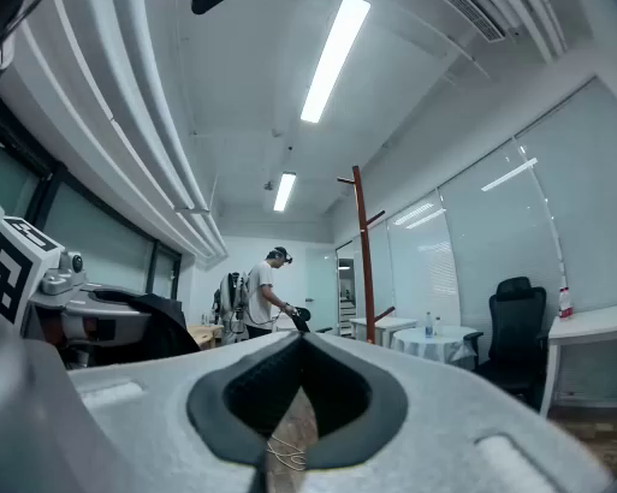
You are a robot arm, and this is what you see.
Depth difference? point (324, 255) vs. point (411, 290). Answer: 2.54 m
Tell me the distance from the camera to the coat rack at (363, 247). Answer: 0.73 m
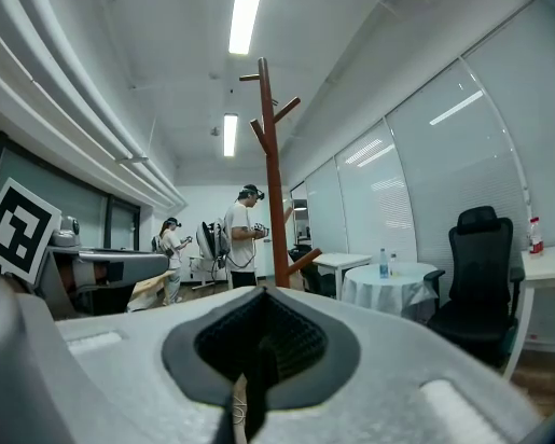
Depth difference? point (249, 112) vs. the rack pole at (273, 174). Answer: 2.28 m
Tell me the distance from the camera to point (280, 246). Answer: 0.37 m
